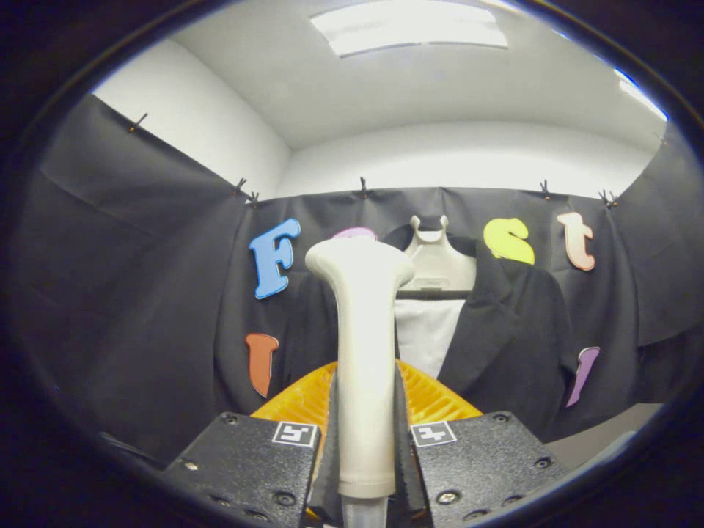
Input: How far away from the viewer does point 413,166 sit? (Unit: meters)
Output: 1.457 meters
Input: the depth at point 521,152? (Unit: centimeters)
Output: 113.2 centimeters
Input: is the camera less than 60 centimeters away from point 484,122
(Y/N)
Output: N
